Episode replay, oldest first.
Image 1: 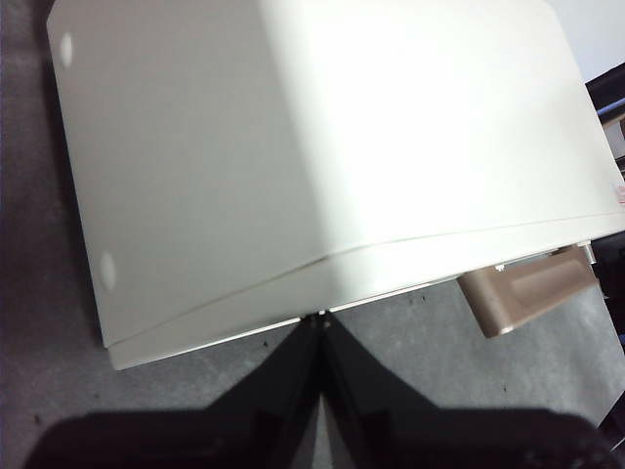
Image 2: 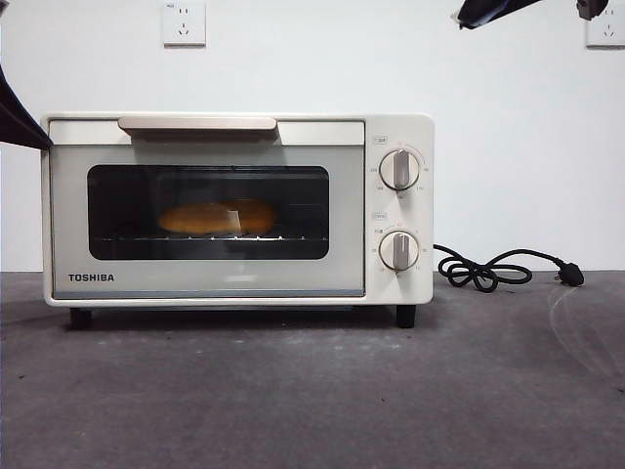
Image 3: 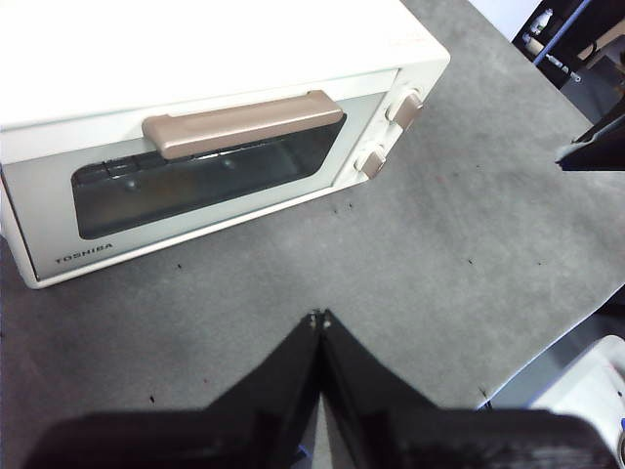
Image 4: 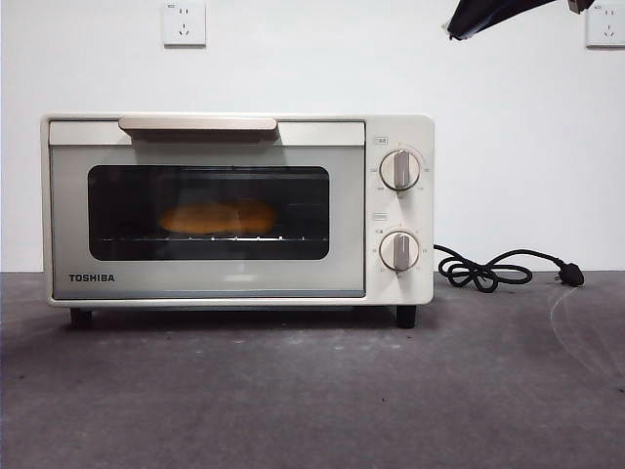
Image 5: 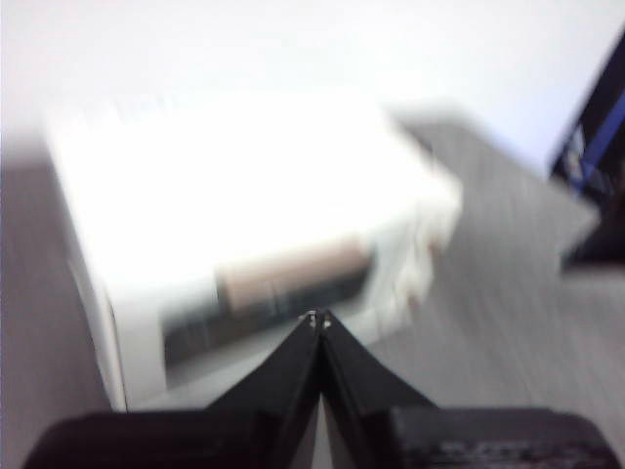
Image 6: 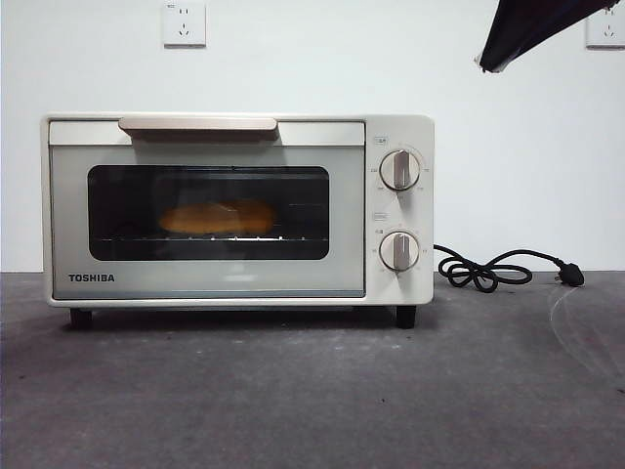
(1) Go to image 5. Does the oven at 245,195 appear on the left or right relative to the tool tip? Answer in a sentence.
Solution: Relative to the gripper, the oven at 245,195 is on the left.
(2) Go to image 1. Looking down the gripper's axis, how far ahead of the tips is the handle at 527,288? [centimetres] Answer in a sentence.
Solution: The forward distance from the fingertips along the gripper's axis to the handle at 527,288 is 7.2 centimeters.
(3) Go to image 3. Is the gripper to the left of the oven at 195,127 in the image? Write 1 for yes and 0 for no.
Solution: 0
